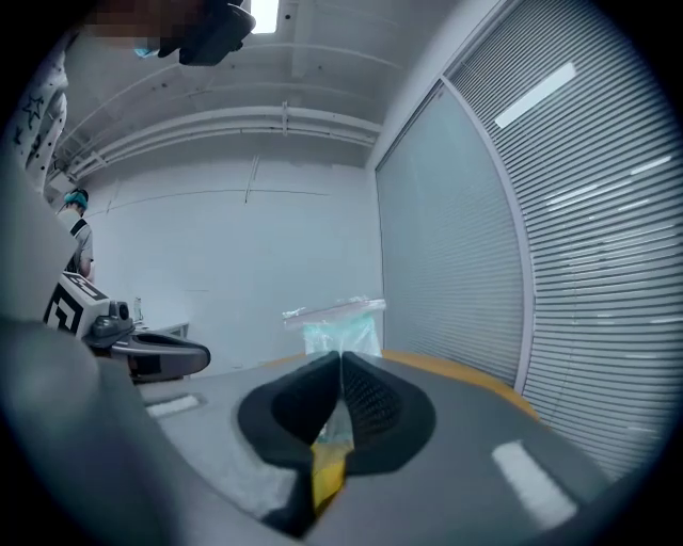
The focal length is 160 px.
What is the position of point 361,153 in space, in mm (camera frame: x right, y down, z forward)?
(256, -1712, 1960)

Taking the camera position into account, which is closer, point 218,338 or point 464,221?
point 464,221

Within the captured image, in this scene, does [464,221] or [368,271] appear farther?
[368,271]

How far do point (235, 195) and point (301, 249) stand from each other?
3.342ft

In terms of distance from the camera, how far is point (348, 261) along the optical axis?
167.1 cm

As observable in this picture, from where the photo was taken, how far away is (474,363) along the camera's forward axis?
58.1cm

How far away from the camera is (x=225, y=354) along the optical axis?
4.284 ft

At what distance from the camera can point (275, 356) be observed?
1411 mm

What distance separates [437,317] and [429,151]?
1081 mm

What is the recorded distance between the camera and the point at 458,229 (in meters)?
0.725

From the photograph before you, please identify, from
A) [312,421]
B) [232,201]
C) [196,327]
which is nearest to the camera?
[312,421]

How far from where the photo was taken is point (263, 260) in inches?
59.30

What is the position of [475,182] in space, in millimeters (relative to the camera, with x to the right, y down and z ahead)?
(644, -445, 593)

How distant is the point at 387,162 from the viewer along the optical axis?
1.389m

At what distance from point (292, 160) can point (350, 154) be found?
2.584ft

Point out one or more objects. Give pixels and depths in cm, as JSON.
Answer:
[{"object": "small package", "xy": [334, 319], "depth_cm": 12.9}]

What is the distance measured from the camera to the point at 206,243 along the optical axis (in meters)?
1.397

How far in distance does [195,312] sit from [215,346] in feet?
1.287
